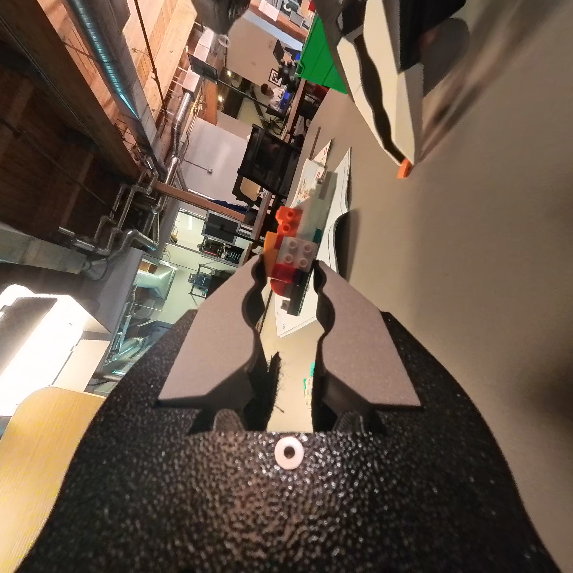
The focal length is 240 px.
Of the two, the spot at column 481, row 360 and the spot at column 20, row 39, which one is farther back? -> The spot at column 20, row 39.
From this vantage point, how far off is the half-built model at pixel column 293, row 257? -> Approx. 12.5 centimetres.
From where the camera stands, is the spot at column 502, row 364 or the spot at column 114, row 499 closer? -> The spot at column 114, row 499.
